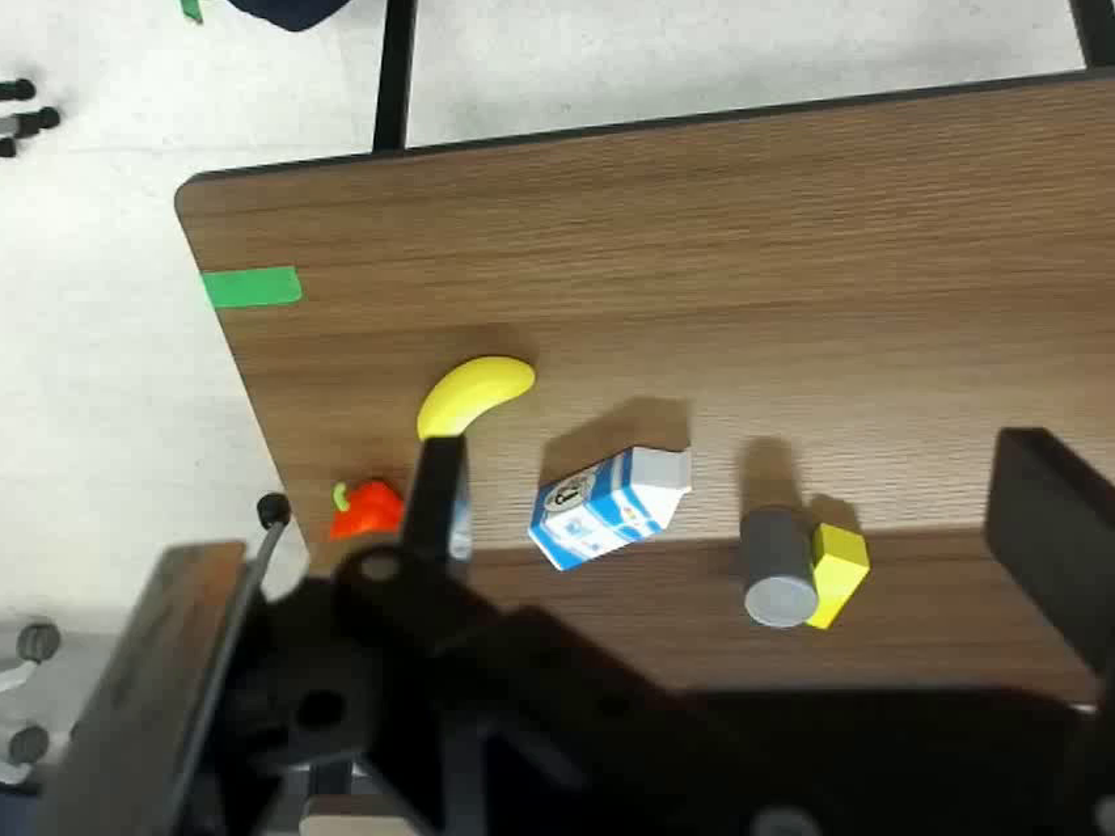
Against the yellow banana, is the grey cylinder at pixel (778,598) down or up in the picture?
down
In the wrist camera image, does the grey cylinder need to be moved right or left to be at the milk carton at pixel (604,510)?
left
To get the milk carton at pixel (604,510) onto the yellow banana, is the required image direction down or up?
up
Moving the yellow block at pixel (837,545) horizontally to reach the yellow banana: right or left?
left
